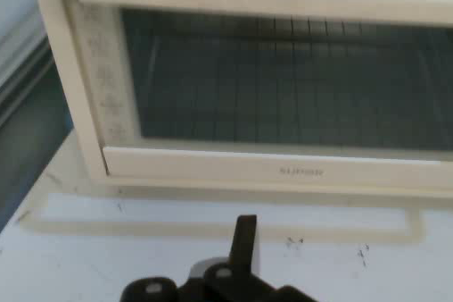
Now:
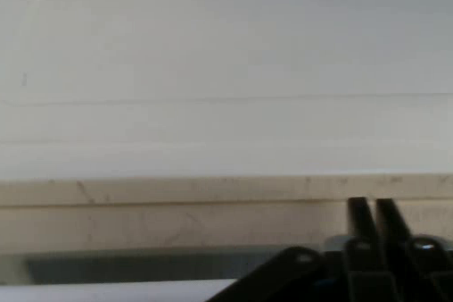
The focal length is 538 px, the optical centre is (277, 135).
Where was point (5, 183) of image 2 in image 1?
out of view
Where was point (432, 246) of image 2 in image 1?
on the gripper
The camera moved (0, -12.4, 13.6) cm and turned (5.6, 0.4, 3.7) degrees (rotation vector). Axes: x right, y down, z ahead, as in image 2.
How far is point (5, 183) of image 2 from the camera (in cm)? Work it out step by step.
Same point in image 1: out of view, so can't triangulate
Depth ≈ 22.7 cm
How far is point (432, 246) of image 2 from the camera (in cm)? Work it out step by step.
Same point in image 1: it moves with the camera, so can't triangulate
Depth ≈ 13.7 cm
